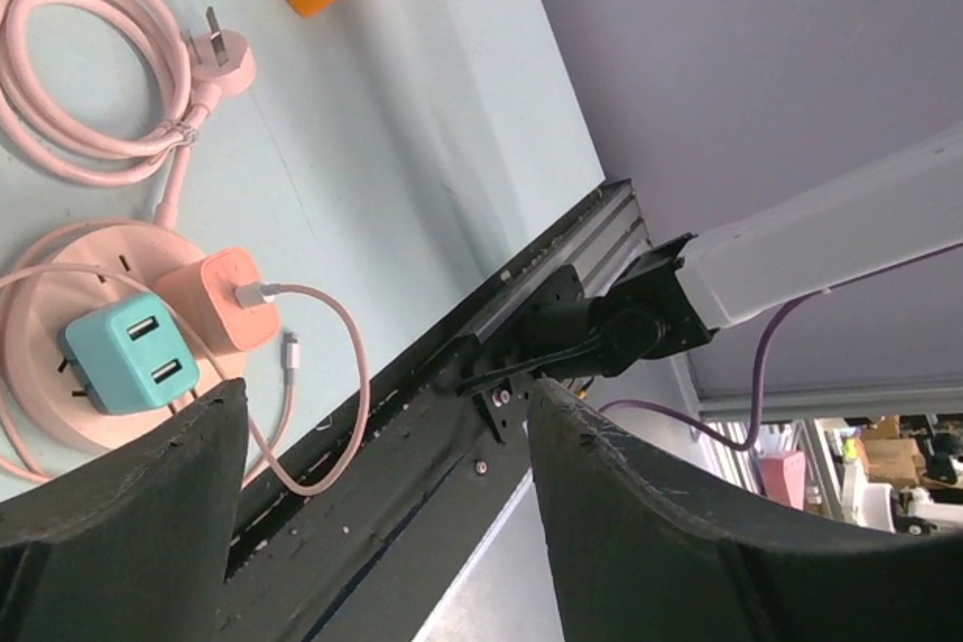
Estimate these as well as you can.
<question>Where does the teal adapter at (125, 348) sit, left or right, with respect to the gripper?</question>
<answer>Should be left.</answer>
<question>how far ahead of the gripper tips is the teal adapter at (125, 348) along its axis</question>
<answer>That'd be 6.2 centimeters.</answer>
